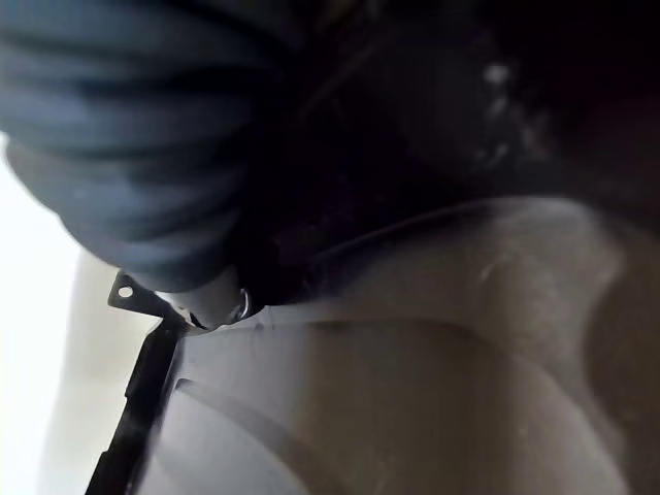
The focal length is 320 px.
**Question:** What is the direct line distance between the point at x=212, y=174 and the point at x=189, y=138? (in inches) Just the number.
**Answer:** 0.4

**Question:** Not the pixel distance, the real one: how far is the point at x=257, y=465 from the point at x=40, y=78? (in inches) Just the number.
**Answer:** 5.0

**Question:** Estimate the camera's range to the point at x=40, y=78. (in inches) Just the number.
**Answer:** 2.1

